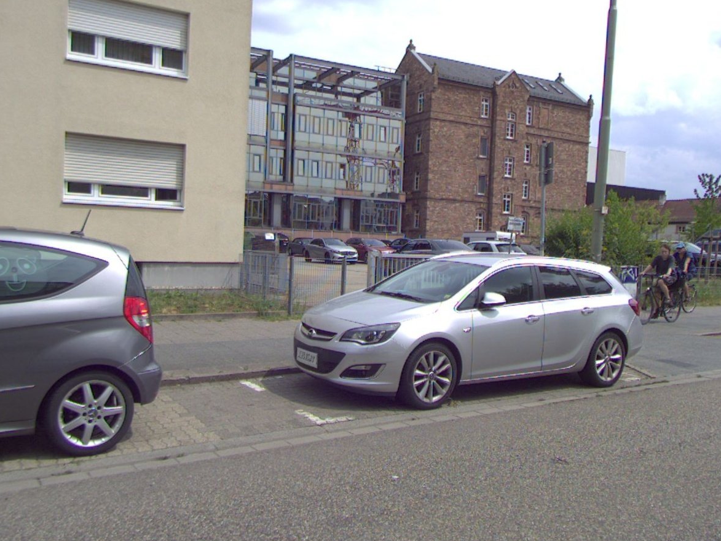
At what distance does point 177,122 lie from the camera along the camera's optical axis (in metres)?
13.0

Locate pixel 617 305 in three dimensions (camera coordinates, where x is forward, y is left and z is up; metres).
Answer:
(7.67, -3.13, -0.41)

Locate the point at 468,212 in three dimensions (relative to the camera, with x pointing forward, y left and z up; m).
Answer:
(64.20, -11.25, 5.88)

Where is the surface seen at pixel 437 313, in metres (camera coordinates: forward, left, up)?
(5.97, -0.75, -0.40)

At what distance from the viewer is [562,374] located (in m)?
7.91

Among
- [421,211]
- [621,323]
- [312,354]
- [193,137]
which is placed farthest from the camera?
[421,211]

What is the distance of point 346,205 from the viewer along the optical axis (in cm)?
5670

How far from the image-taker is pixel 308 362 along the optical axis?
240 inches

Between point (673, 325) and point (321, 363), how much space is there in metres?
9.67

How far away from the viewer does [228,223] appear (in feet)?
45.0

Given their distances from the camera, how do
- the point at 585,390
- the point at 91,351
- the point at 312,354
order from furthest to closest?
the point at 585,390, the point at 312,354, the point at 91,351

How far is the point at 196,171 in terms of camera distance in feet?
43.5

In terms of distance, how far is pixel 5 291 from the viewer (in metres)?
3.99

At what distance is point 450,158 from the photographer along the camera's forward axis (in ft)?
205

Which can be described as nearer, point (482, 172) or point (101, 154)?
point (101, 154)

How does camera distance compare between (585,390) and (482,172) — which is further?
(482,172)

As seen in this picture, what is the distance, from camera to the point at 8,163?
11.3 m

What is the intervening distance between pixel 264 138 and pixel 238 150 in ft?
131

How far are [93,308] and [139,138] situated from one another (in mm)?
9351

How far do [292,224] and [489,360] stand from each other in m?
48.4

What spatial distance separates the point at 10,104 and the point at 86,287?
8.96 metres

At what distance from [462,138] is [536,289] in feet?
192
